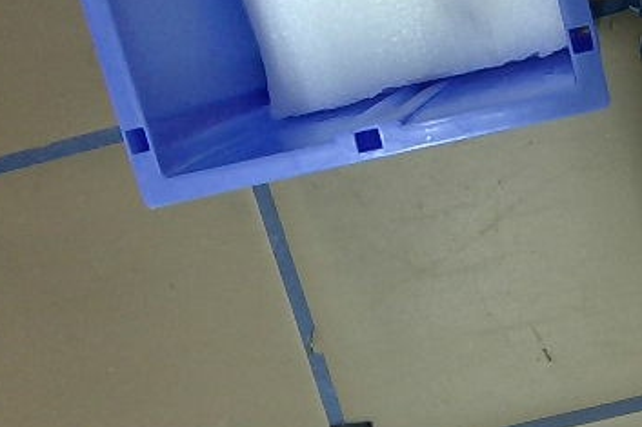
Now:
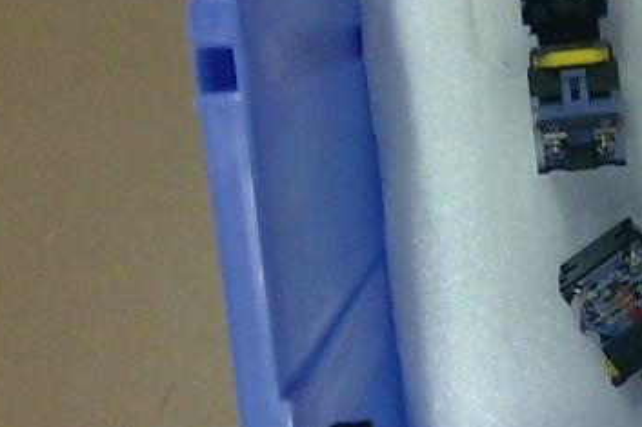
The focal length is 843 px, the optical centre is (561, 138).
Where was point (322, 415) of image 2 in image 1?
out of view
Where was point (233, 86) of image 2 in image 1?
out of view
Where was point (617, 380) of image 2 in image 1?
out of view
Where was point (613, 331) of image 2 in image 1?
out of view
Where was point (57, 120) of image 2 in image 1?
out of view
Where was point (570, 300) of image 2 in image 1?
out of view
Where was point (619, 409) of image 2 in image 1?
out of view
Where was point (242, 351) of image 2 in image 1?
out of view
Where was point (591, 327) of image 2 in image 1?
out of view
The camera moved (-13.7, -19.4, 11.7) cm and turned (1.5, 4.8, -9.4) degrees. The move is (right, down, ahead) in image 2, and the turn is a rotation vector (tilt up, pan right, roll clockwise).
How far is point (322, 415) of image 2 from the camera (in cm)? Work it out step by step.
Same point in image 1: out of view, so can't triangulate
Estimated depth ≈ 23.3 cm
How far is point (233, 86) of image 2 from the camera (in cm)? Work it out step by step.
Same point in image 1: out of view, so can't triangulate
Estimated depth ≈ 19.5 cm
